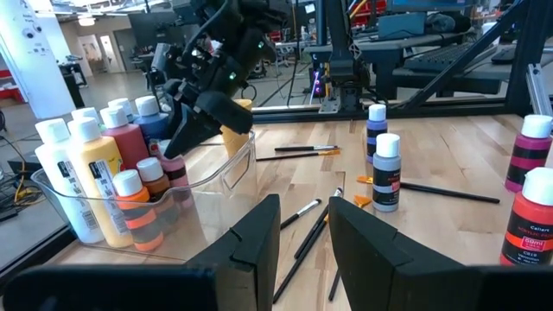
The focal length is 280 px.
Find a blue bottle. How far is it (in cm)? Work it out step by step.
Pixel: (152, 121)
Edge pixels: (141, 129), (167, 116)
Size in the image = sqrt((167 - 141)^2 + (129 - 116)^2) = 29 px
True size ≈ 3.8 cm
Distance = focal length * true size / size in the image = 280 * 3.8 / 29 = 36.7 cm
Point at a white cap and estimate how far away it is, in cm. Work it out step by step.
Pixel: (537, 125)
Edge pixels: (537, 115), (537, 137)
Size in the image = 137 - 115 = 22 px
True size ≈ 2.7 cm
Distance = focal length * true size / size in the image = 280 * 2.7 / 22 = 34.4 cm
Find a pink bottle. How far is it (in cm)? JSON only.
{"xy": [125, 132], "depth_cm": 35.2}
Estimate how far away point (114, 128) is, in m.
0.355
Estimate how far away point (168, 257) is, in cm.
34.2
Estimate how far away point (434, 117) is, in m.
0.633
